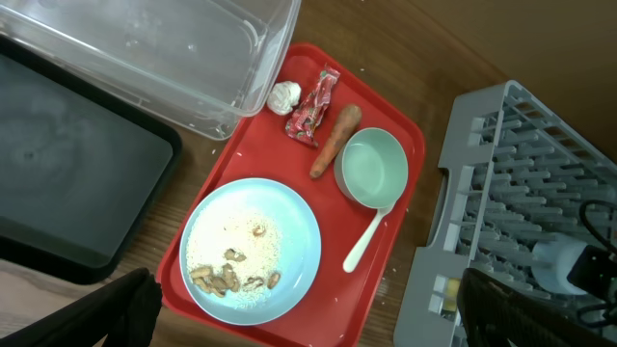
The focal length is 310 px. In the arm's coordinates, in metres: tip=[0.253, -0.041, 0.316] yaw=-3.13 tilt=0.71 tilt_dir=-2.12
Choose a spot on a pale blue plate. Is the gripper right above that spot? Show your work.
Pale blue plate: at (257, 193)
Going straight down, the gripper lands at: (200, 231)
Gap right in the image ≈ 0.071 m
Gap up in the image ≈ 0.050 m
Image right, in the arm's axes = (cos(yaw), sin(yaw)) = (cos(-3.13), sin(-3.13)) = (-1.000, -0.012)
Image up, in the arm's axes = (-sin(yaw), cos(yaw)) = (0.012, -1.000)
Move = gap right * image right + gap up * image up = 0.071 * (-1.000, -0.012) + 0.050 * (0.012, -1.000) = (-0.070, -0.051) m
Goal = tip + move = (0.253, -0.041) + (-0.070, -0.051) = (0.183, -0.092) m
Length of the move = sqrt((-0.070)^2 + (-0.051)^2) = 0.087 m
Lined up (within 0.02 m)? 0.087 >= 0.02, so no
